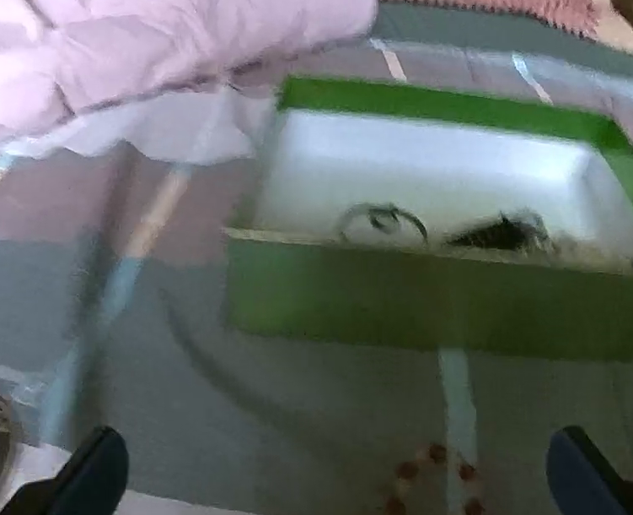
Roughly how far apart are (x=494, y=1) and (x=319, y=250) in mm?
874

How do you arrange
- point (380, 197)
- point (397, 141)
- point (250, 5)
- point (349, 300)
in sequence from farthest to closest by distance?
point (250, 5)
point (397, 141)
point (380, 197)
point (349, 300)

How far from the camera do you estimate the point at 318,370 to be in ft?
0.89

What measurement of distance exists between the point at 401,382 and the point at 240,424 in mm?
87

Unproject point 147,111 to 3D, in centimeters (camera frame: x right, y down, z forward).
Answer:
(-17.2, -14.9, 49.3)

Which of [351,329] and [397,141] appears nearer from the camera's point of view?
[351,329]

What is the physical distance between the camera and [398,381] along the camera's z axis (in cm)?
26.8

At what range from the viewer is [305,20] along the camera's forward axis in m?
0.59

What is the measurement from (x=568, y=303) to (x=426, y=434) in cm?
10.1

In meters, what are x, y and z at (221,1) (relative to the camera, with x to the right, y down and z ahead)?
(-0.108, -0.288, 0.526)

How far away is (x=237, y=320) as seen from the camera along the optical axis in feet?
0.93

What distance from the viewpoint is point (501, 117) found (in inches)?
15.68

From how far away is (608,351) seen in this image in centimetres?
27.4

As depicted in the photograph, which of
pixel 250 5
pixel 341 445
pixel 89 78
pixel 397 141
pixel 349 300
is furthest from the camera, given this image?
pixel 250 5

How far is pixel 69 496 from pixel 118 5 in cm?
55.5

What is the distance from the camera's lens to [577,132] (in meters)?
0.39

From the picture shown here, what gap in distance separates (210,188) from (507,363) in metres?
0.25

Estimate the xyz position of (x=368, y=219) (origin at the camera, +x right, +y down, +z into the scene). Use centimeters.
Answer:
(3.7, -2.7, 36.7)

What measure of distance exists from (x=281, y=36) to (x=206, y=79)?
0.11 m

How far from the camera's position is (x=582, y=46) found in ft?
2.59

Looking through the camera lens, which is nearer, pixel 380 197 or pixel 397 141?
pixel 380 197

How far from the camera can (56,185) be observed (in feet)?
1.30
